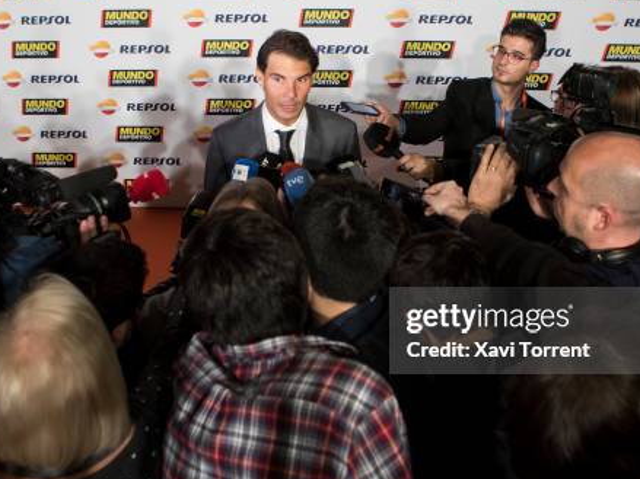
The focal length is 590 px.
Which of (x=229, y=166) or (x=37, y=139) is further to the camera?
(x=37, y=139)

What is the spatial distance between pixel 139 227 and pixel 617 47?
3207 millimetres

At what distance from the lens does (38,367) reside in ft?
2.98

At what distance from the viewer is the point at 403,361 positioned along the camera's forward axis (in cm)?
122

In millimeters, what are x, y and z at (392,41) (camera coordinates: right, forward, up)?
(450, 3647, 1228)

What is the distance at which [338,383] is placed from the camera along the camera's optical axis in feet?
3.05

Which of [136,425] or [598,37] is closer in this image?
[136,425]

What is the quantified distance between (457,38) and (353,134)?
5.35 ft

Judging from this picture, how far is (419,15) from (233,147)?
188 centimetres

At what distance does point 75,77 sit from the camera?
12.2 ft

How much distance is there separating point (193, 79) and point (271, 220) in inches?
115

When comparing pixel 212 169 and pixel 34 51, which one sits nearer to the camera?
pixel 212 169

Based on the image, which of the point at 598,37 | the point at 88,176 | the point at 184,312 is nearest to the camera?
the point at 184,312

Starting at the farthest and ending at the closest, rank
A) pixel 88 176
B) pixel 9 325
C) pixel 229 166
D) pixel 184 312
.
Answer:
pixel 229 166 → pixel 88 176 → pixel 184 312 → pixel 9 325

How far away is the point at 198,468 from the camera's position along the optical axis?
962mm

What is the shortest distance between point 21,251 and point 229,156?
1.03m

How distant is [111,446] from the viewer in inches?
39.4

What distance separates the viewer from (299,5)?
139 inches

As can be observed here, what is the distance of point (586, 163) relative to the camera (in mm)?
1383

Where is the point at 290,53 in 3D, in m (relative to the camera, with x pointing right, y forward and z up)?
(-0.11, 2.12, 0.67)

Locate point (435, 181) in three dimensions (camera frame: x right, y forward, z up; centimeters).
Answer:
(41, 212, 21)

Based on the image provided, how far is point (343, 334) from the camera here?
3.94 feet

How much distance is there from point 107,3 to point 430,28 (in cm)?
198
